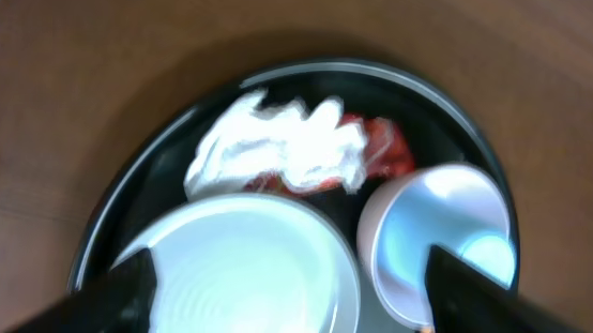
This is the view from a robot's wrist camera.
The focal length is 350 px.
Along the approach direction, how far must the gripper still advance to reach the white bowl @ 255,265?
12.0 centimeters
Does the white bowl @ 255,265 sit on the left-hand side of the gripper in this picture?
Yes
